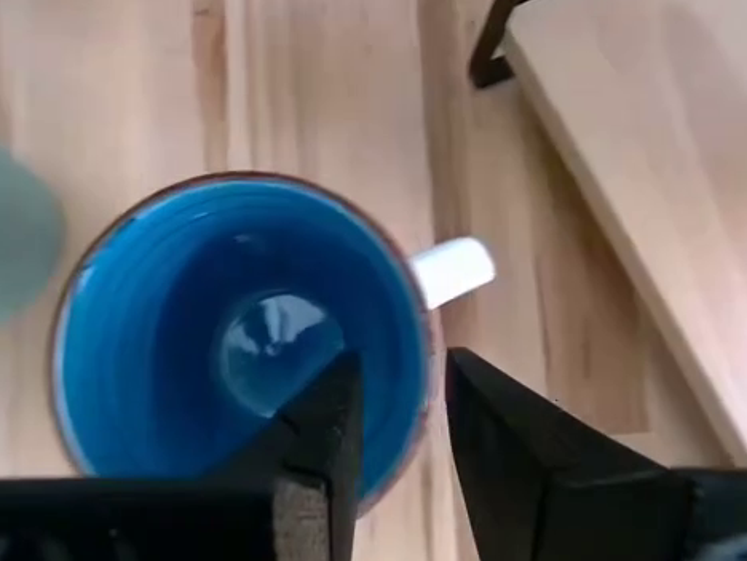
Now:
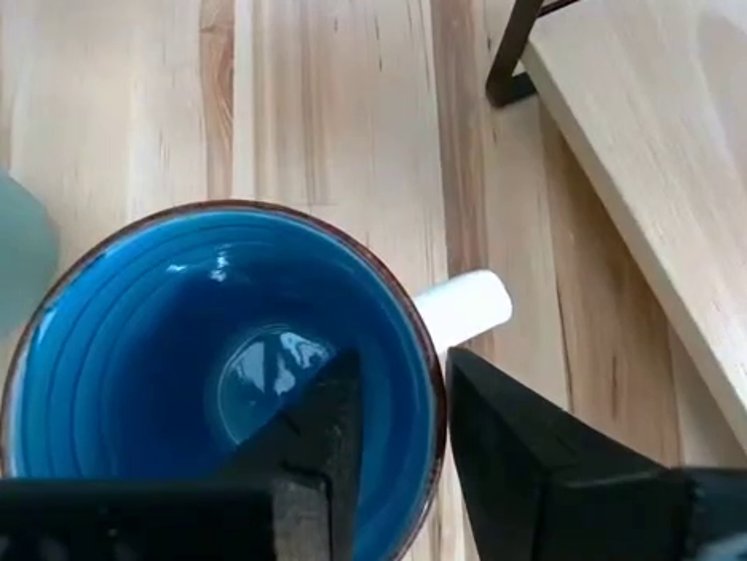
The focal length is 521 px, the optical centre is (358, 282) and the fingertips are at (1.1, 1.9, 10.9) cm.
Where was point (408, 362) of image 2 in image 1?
[403, 322]
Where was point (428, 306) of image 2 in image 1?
[420, 269]
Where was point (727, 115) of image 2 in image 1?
[688, 101]
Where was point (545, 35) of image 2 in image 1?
[522, 22]
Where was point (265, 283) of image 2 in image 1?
[271, 250]
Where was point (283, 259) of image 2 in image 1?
[288, 227]
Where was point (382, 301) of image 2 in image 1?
[381, 264]
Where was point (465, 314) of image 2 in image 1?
[451, 276]
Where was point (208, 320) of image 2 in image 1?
[217, 287]
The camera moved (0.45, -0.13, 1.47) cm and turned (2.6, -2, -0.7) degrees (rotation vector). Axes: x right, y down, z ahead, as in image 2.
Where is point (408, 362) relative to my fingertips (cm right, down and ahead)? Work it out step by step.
Match in image 1: (403, 322)
Lens distortion: small, but the parallax is too slight for a reliable depth
Depth ≈ 10.8 cm
Right of the camera = (x − centre x) × depth ÷ focal length = (408 − 358) × 10.8 ÷ 521 = 1.0 cm
Down from the camera = (y − centre y) × depth ÷ focal length = (362 − 282) × 10.8 ÷ 521 = 1.7 cm
Offset = (right, down, depth) − fingertips = (1.0, 1.7, 10.8) − (1.1, 1.9, 10.9) = (-0.1, -0.2, -0.1) cm
Would the fingertips close on that exact spot? yes
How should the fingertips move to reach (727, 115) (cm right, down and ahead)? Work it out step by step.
Match in image 1: (688, 101)
Lens distortion: small
Corrected for the turn = (688, 101) rotated by (-2.6, 2, 0.7) degrees = (711, 127)
Shift in x = 711 − 727 = -16 px
Pixels from centre = 711 − 358 = 353 px
Depth = (focal length × move right − pixels from centre × move ahead) ÷ shift = (521 × 0.45 − 353 × 1.47) ÷ (-16) = (234.45 − 518.91) ÷ (-16) = -284.46 ÷ (-16) = 17.8 cm
Right of the camera ≈ 12.8 cm
Down from the camera ≈ -5.8 cm
Offset = (right, down, depth) − fingertips = (12.8, -5.8, 17.8) − (1.1, 1.9, 10.9) = (11.7, -7.7, 6.9) cm
Would the fingertips close on that exact spot? no
